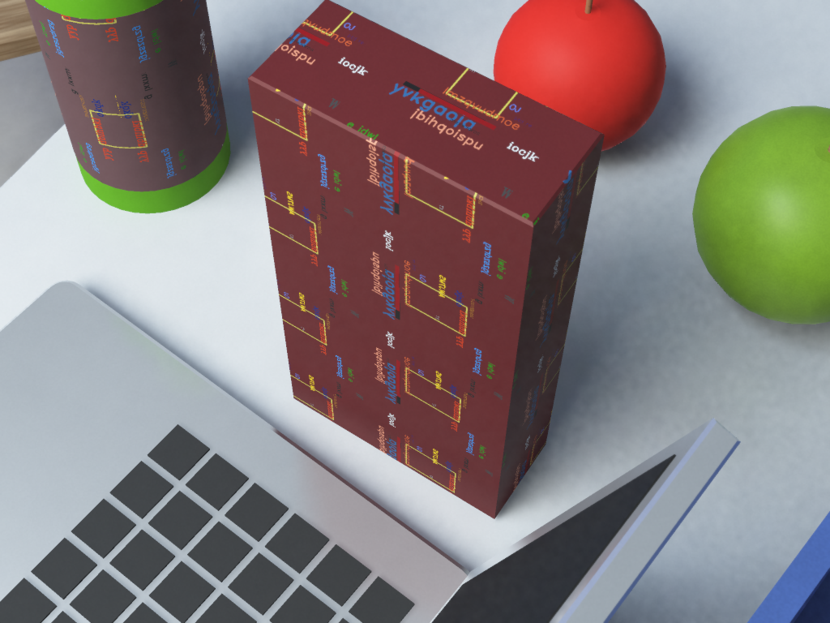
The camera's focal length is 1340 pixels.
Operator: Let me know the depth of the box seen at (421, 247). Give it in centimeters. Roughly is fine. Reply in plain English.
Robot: The box seen at (421, 247) has a depth from the camera of 38 cm.
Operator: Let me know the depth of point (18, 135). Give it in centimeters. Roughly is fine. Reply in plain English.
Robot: Point (18, 135) has a depth from the camera of 162 cm.
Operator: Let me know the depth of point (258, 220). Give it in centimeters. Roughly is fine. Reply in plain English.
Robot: Point (258, 220) has a depth from the camera of 56 cm.
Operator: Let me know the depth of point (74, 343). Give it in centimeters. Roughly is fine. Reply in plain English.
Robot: Point (74, 343) has a depth from the camera of 51 cm.
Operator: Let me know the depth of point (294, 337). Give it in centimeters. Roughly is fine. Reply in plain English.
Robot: Point (294, 337) has a depth from the camera of 47 cm.
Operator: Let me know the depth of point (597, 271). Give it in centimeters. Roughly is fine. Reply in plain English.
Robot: Point (597, 271) has a depth from the camera of 55 cm.
